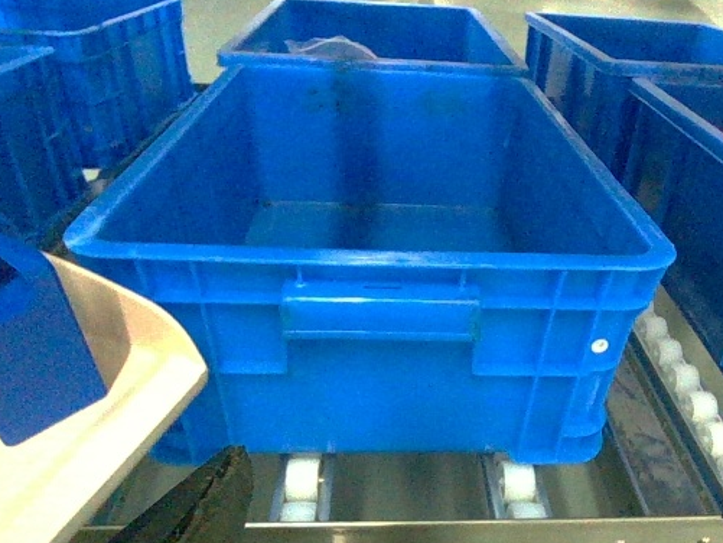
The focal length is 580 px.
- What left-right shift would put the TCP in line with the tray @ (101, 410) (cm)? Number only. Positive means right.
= -16.5
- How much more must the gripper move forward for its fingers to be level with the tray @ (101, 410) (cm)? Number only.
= 13.9
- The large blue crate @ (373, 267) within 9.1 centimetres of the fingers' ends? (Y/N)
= N
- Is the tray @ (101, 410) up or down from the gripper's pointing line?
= down
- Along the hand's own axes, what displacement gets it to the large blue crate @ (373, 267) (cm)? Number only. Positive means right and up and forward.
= (-3.8, -4.4, 18.8)
